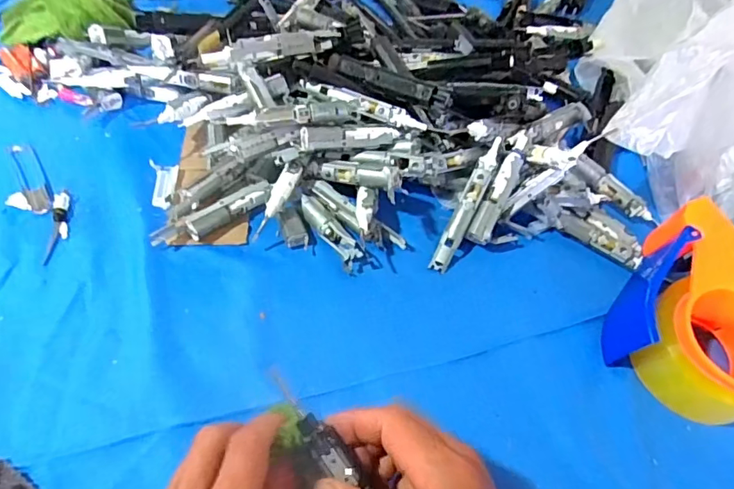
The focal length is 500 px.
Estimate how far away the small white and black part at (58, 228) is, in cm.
41.9
